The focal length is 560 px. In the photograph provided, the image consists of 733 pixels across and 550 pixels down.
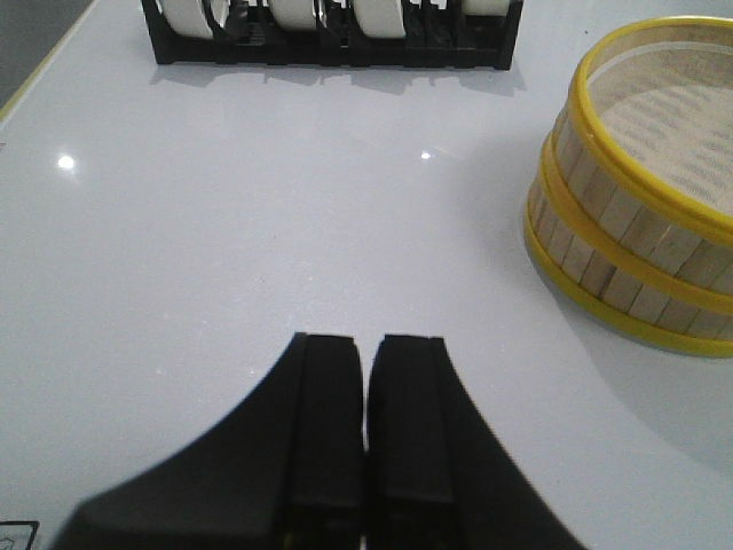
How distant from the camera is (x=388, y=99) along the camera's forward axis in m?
0.595

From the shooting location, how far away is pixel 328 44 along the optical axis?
24.57 inches

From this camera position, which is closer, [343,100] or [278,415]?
[278,415]

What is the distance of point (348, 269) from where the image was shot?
0.422m

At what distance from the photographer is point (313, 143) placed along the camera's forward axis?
0.536m

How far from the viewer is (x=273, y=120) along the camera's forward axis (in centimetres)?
56.1

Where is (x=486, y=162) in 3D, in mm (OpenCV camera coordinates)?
(110, -81, 521)

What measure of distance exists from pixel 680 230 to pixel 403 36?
40.6 centimetres

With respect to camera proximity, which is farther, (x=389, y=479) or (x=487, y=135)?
(x=487, y=135)

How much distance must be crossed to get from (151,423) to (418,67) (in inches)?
18.68

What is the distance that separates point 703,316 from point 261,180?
349mm

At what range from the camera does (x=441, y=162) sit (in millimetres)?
520

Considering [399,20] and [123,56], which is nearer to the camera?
[399,20]

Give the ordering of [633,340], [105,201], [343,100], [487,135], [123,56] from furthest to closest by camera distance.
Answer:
[123,56], [343,100], [487,135], [105,201], [633,340]

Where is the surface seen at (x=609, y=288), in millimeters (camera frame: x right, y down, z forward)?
(160, 26, 373)

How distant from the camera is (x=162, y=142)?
1.740 ft

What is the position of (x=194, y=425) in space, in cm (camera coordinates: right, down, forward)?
(-10.2, 10.3, 33.1)

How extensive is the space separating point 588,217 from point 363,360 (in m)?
0.171

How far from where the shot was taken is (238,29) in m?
0.646

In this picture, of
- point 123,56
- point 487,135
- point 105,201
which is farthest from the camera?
point 123,56

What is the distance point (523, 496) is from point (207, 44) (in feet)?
2.098

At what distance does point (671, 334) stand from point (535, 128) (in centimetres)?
26.4

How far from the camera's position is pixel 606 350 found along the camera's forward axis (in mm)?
375
